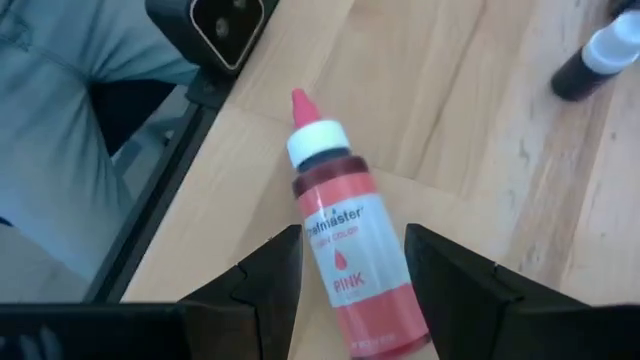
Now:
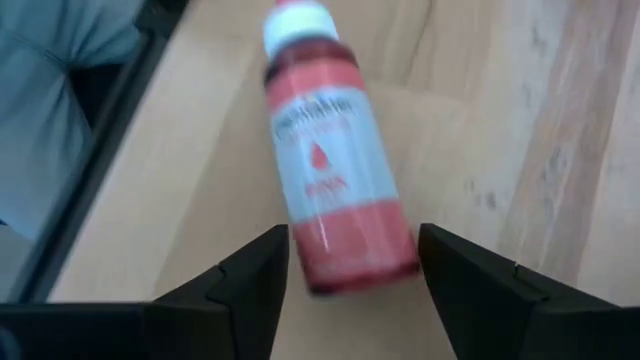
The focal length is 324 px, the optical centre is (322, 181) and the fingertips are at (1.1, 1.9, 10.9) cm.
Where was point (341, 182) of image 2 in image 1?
[359, 281]
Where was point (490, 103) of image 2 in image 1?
[482, 203]
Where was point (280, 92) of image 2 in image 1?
[307, 201]
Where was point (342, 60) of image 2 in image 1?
[356, 172]
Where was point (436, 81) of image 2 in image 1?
[440, 180]
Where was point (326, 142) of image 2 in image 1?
[345, 248]
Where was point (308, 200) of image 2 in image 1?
[337, 293]
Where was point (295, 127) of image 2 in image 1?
[322, 236]
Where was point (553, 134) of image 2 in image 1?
[530, 233]
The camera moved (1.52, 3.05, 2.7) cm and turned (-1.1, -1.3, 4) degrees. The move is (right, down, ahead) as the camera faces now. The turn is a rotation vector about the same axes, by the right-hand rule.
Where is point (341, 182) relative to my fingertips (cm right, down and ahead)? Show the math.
In image 1: (359, 281)
Lens distortion: small
Without the rotation = (359, 281) rotated by (1.1, 1.3, -4) degrees = (373, 271)
Disparity in y = 271 − 182 = 89 px
Pixels from centre = 271 − 181 = 90 px
Depth = (focal length × move down − pixels from centre × move ahead) / disparity = (324 × 3.05 − 90 × 2.7) / 89 = (988.2 − 243) / 89 = 745.2 / 89 = 8.4 cm
Right of the camera = (x − centre x) × depth / focal length = (341 − 322) × 8.4 / 324 = 0.5 cm
Down from the camera = (y − centre y) × depth / focal length = (182 − 181) × 8.4 / 324 = 0.0 cm
From the fingertips = (right, down, depth) − fingertips = (0.5, 0.0, 8.4) − (1.1, 1.9, 10.9) = (-0.6, -1.9, -2.5) cm
Between the fingers? no
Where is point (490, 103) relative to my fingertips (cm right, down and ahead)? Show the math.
In image 1: (482, 203)
Lens distortion: small
Without the rotation = (482, 203) rotated by (1.1, 1.3, -4) degrees = (492, 185)
Disparity in y = 185 − 103 = 82 px
Pixels from centre = 185 − 181 = 4 px
Depth = (focal length × move down − pixels from centre × move ahead) / disparity = (324 × 3.05 − 4 × 2.7) / 82 = (988.2 − 10.8) / 82 = 977.4 / 82 = 11.9 cm
Right of the camera = (x − centre x) × depth / focal length = (490 − 322) × 11.9 / 324 = 6.2 cm
Down from the camera = (y − centre y) × depth / focal length = (103 − 181) × 11.9 / 324 = -2.9 cm
From the fingertips = (right, down, depth) − fingertips = (6.2, -2.9, 11.9) − (1.1, 1.9, 10.9) = (5.1, -4.8, 1.0) cm
Between the fingers? no
